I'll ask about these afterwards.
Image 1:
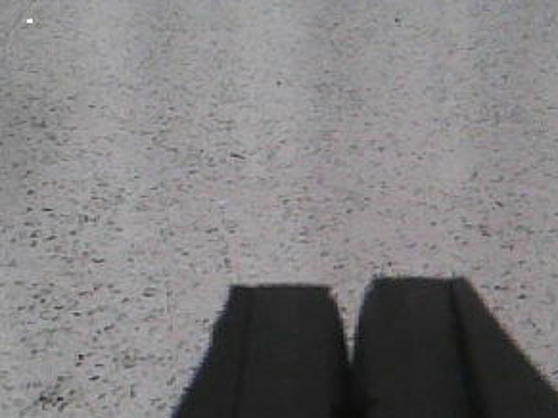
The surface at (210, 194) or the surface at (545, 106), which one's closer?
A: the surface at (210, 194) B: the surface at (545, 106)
A
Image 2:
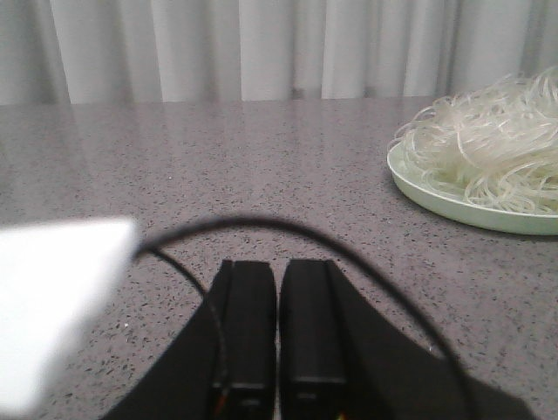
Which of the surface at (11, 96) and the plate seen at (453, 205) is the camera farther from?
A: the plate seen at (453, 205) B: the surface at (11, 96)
B
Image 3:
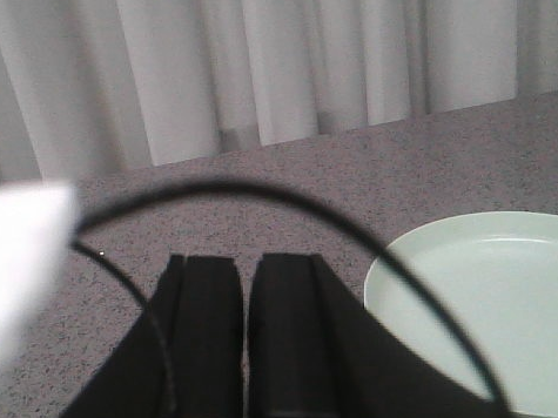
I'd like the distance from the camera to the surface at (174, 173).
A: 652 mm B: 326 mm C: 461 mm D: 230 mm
A
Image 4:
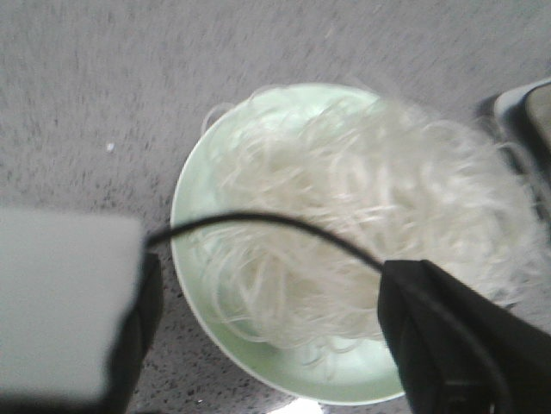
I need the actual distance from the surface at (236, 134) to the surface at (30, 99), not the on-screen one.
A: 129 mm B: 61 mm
A
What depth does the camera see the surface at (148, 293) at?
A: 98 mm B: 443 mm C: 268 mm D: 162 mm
A
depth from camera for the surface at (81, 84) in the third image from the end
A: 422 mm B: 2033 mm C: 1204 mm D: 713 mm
D
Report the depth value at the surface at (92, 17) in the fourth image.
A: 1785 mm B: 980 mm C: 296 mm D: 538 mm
C
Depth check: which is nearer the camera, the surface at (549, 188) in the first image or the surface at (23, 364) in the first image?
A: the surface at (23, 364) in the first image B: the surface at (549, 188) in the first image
A
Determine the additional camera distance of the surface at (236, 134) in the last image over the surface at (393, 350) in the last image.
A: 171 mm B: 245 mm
A
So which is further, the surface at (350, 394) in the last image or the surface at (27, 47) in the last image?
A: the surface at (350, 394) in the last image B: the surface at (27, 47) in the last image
B
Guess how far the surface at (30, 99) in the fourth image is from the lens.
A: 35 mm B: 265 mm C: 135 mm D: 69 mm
B
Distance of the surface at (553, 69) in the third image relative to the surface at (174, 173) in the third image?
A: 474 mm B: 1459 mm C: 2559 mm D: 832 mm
A
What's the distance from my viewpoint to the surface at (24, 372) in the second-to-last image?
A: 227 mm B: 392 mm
B
